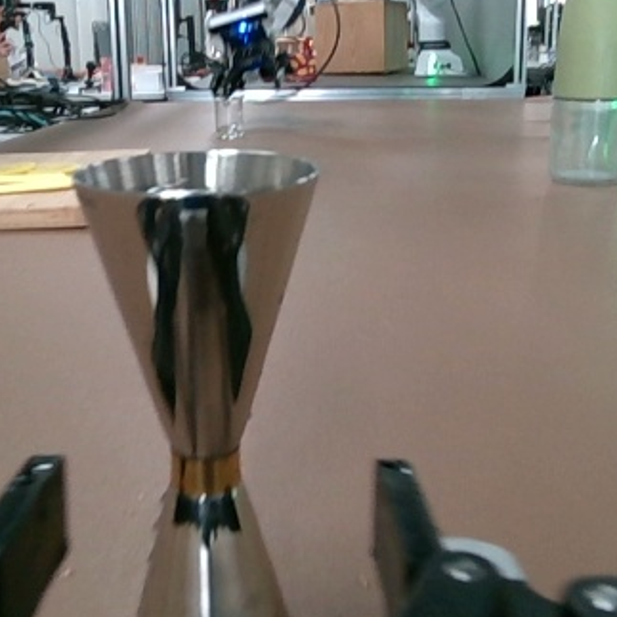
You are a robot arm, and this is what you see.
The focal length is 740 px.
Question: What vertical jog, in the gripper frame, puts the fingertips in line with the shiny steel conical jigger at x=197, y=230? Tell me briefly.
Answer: A correction of 6.2 centimetres up.

